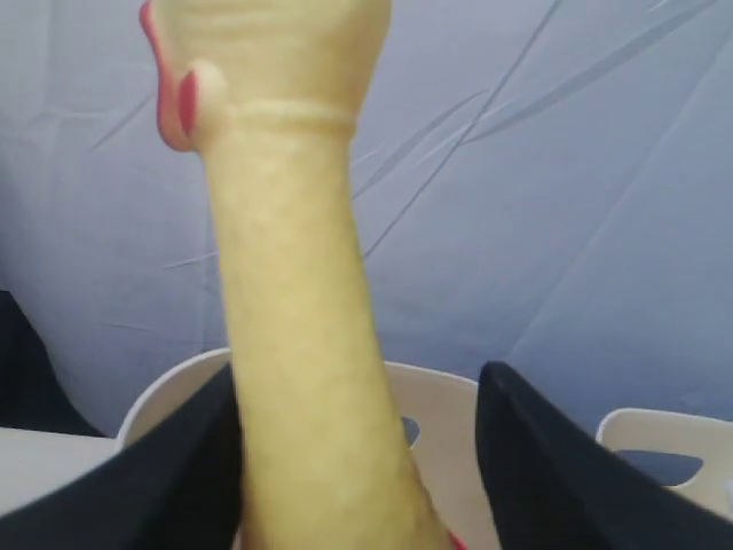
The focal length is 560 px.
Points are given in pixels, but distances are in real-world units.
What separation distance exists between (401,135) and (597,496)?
33.2 cm

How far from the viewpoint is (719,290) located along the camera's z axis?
510mm

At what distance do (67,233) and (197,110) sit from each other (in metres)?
0.371

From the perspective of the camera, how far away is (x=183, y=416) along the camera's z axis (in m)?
0.090

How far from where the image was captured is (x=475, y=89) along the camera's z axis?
1.223ft

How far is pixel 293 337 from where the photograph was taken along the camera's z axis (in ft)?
0.300

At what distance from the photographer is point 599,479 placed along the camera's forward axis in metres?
0.075

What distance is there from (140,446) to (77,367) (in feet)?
1.707

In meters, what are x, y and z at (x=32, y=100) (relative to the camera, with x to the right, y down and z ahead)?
(-0.208, -0.093, 0.356)

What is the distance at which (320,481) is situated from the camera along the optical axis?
0.291 ft

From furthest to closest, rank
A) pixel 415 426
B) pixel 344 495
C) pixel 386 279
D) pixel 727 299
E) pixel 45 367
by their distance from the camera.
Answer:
pixel 45 367
pixel 727 299
pixel 386 279
pixel 415 426
pixel 344 495

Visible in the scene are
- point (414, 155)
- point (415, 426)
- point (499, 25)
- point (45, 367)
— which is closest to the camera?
point (415, 426)

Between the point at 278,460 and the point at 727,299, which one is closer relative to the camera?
the point at 278,460

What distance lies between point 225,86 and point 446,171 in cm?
32.0

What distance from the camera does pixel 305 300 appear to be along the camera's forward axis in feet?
0.303

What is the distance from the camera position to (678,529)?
6.3 centimetres

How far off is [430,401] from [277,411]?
0.535ft

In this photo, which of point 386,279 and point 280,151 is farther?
point 386,279

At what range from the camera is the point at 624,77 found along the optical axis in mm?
386

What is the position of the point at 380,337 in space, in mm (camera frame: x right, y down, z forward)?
(14, 75, 481)

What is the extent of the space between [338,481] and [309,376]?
0.055ft

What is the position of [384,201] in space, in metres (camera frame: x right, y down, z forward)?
(0.014, -0.035, 0.410)

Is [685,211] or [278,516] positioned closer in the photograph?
[278,516]
